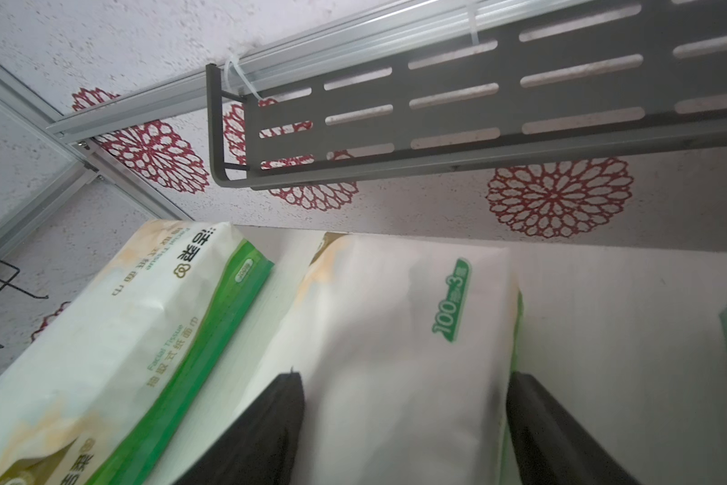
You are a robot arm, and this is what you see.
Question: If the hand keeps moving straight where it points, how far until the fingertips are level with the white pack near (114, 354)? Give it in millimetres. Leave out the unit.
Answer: 40

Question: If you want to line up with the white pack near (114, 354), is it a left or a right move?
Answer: left

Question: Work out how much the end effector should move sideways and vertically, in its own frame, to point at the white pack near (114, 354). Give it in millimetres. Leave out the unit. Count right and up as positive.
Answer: -140, -31

